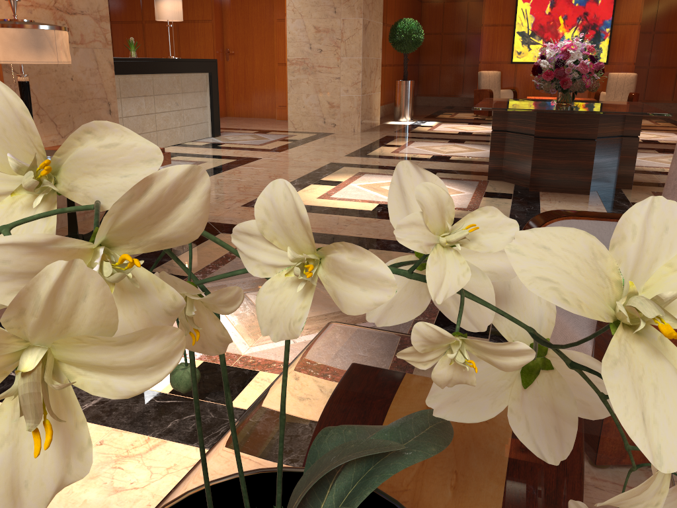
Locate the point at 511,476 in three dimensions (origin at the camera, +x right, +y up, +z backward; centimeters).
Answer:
(27, -39, -93)

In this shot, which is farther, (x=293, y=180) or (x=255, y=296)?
(x=293, y=180)

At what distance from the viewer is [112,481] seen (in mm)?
1620

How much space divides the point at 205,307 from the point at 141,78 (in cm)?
750

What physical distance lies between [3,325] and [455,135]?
31.3 feet

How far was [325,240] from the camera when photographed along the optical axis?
3827 millimetres

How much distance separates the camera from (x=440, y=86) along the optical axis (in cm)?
1585

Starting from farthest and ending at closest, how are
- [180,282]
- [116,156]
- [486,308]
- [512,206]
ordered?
1. [512,206]
2. [486,308]
3. [116,156]
4. [180,282]

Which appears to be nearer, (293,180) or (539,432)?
(539,432)

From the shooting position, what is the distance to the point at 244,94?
12015 millimetres

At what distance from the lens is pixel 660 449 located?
0.26 meters

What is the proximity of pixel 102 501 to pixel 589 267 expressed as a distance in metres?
1.61

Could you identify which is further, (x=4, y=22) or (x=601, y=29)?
(x=601, y=29)

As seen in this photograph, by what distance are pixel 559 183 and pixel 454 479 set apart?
480 cm

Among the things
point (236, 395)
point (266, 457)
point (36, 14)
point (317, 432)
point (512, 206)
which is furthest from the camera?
point (512, 206)

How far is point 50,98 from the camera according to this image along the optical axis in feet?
12.6

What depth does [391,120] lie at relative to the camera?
11787 millimetres

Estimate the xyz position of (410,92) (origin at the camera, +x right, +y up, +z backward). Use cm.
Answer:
(141, 272, -1152)

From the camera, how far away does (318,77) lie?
31.9ft

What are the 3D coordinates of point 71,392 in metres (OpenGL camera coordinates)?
(-0.12, -0.08, -0.27)

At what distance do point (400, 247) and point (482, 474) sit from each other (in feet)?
9.16

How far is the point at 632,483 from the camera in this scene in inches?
36.0

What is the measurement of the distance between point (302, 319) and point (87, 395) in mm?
1985
